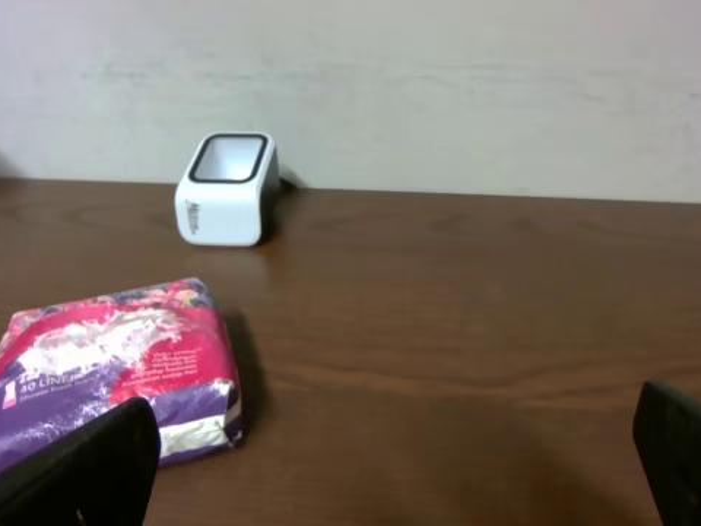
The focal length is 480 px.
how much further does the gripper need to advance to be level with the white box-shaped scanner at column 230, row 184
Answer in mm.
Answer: 386 millimeters
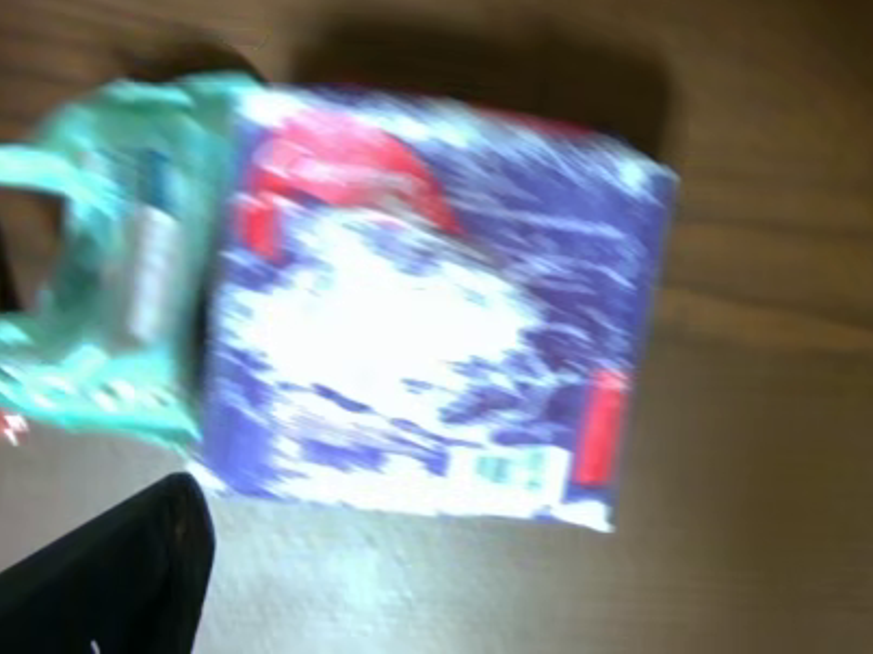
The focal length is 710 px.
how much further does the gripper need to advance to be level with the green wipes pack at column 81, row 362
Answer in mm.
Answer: 95 millimeters
